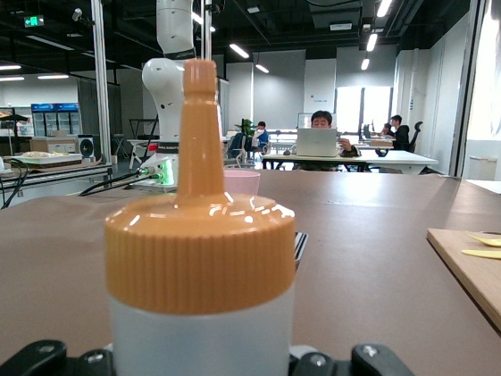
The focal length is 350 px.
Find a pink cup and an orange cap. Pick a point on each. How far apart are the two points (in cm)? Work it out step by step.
Pink cup: at (239, 180), depth ≈ 48.5 cm
Orange cap: at (204, 250), depth ≈ 7.5 cm
Offset in the image plane ≈ 3.9 cm
Depth offset = 48.5 - 7.5 = 41.0 cm
Straight-line distance = √(offset in the image plane² + depth offset²) = √(3.9² + 41.0²) = 41.2 cm
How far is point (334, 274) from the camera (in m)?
0.455
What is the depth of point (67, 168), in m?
1.832
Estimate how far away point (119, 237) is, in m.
0.082
